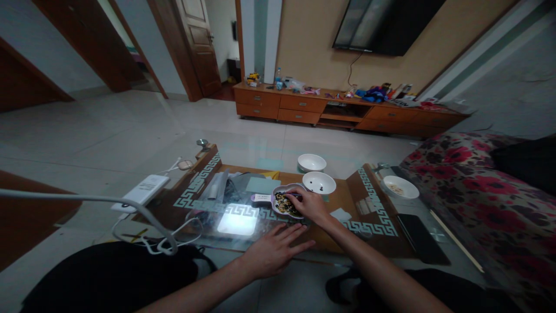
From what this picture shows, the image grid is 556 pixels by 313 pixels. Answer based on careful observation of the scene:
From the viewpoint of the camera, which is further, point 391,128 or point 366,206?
point 391,128

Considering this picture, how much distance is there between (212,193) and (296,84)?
1.687 meters

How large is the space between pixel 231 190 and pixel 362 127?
1941 millimetres

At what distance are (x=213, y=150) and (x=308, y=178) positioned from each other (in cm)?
58.2

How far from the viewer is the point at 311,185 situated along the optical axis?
20.60 inches

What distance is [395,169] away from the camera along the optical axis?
4.298 feet

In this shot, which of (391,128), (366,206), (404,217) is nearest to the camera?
(404,217)

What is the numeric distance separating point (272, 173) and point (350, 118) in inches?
60.25

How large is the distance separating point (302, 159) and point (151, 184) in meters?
0.549

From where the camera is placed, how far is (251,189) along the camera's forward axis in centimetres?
49.6

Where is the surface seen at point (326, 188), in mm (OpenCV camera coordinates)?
(189, 157, 502)

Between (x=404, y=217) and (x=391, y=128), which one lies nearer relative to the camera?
(x=404, y=217)

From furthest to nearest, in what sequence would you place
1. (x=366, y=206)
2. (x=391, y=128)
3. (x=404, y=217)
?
(x=391, y=128) → (x=366, y=206) → (x=404, y=217)

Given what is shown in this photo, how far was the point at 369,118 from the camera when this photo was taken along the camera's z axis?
1.692 metres

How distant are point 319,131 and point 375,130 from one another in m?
0.751

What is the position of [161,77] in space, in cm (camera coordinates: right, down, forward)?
(-165.7, -154.0, 195.7)

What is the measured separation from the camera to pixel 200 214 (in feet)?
1.940

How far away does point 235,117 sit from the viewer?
2.099 m

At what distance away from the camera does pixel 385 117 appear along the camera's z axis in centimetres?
166.1

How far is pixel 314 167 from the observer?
581 mm

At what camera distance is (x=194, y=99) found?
2276 millimetres

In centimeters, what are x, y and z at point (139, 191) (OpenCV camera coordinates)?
(-41.2, 13.6, 40.9)
